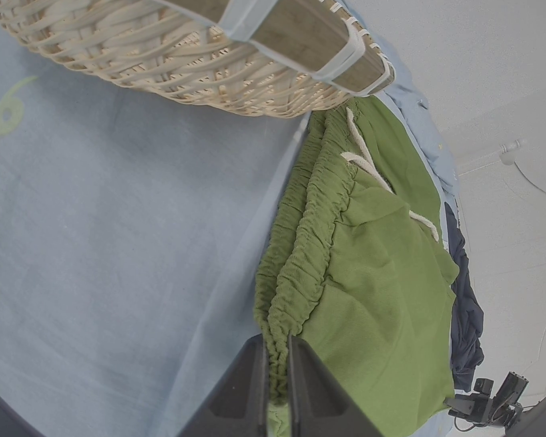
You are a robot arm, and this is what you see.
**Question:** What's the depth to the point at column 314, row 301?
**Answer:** 9.6 cm

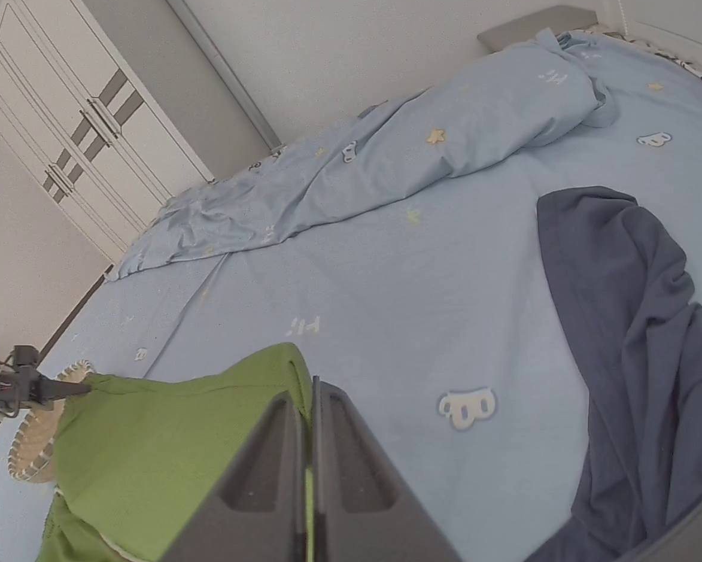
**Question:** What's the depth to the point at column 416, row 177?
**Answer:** 48.2 cm

